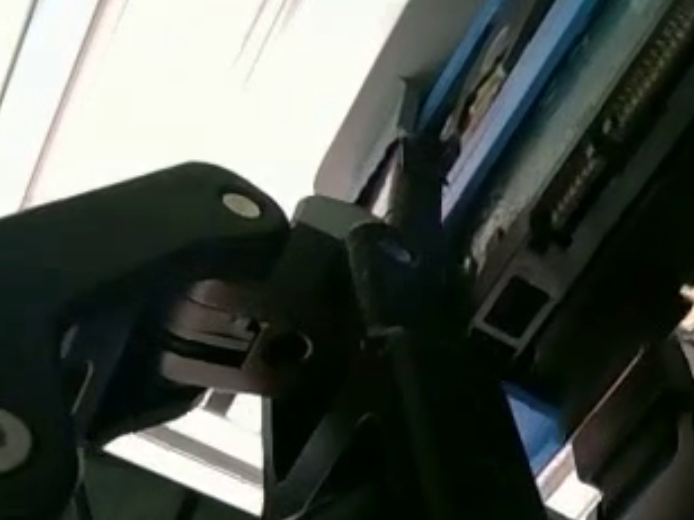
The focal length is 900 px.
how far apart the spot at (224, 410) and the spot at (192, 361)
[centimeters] 22.1 cm
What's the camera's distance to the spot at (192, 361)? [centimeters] 10.8 cm
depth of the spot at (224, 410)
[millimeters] 324 mm
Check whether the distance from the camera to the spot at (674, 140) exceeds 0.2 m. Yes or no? no
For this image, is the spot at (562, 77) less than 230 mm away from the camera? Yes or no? yes
